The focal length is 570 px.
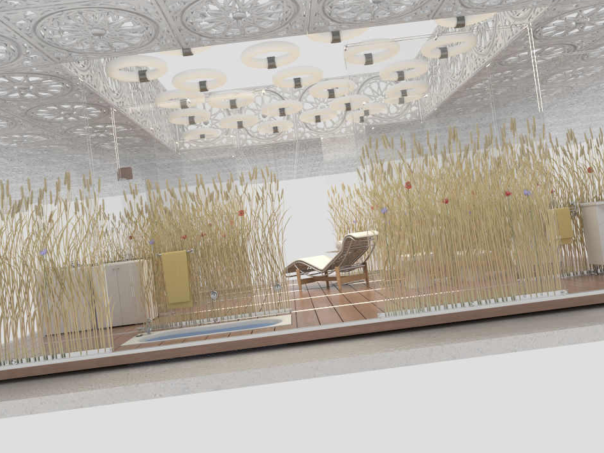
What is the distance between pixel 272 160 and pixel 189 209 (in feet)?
3.68

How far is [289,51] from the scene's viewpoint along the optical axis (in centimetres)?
655

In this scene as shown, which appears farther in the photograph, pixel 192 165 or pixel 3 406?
pixel 192 165

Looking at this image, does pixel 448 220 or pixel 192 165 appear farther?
pixel 192 165

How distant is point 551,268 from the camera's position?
210 inches

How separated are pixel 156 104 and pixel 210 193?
120cm

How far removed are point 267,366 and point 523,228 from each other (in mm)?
2718

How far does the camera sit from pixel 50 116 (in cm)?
526

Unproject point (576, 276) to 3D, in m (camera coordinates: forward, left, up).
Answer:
(6.58, -3.18, -0.58)

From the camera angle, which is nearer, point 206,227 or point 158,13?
point 158,13

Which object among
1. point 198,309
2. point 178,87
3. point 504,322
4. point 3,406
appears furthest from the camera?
point 178,87

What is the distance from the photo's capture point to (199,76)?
7081 mm

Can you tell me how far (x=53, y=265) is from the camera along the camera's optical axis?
524 cm

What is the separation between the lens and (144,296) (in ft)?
21.3

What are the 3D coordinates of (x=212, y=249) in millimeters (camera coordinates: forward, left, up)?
(6519, 1030, -268)

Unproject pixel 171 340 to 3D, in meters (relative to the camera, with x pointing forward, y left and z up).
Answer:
(5.55, 1.28, -1.12)

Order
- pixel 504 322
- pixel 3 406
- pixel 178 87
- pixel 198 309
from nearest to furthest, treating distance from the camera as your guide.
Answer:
pixel 3 406 < pixel 504 322 < pixel 198 309 < pixel 178 87

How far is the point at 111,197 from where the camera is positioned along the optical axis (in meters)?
7.73

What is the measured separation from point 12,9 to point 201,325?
11.9ft

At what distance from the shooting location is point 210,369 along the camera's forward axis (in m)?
4.77

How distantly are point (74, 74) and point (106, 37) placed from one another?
1154 millimetres

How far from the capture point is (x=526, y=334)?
4659 millimetres

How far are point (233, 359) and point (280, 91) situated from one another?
769 centimetres
